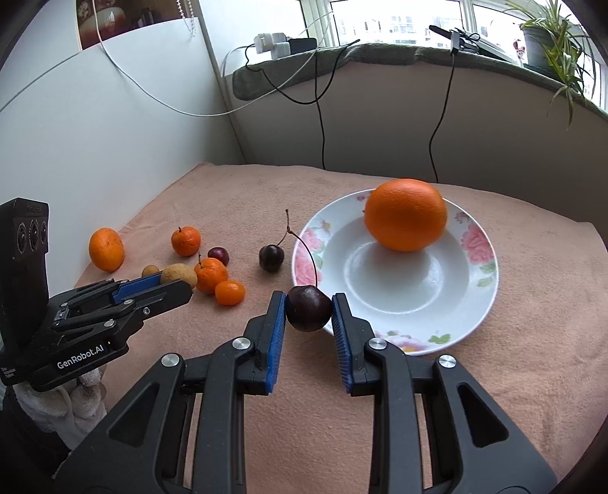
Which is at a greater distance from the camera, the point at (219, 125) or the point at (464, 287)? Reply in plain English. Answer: As for the point at (219, 125) and the point at (464, 287), the farther away is the point at (219, 125).
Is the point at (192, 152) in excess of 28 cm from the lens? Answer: yes
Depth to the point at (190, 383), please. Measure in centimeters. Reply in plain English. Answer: From the lens, the point at (190, 383) is about 6.1 cm away.
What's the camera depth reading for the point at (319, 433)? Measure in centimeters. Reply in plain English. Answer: The camera sees the point at (319, 433) at a depth of 11.6 cm.
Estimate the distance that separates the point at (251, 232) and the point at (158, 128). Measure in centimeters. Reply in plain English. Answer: Taking depth into account, the point at (251, 232) and the point at (158, 128) are 34.8 cm apart.
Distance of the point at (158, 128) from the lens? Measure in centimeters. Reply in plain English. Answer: The distance between the camera and the point at (158, 128) comes out to 38.2 cm.
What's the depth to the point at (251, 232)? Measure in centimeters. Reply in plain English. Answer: Measured from the camera, the point at (251, 232) is 28.2 cm away.
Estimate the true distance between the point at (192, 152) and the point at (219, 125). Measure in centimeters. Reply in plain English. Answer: The point at (192, 152) and the point at (219, 125) are 10.8 cm apart.
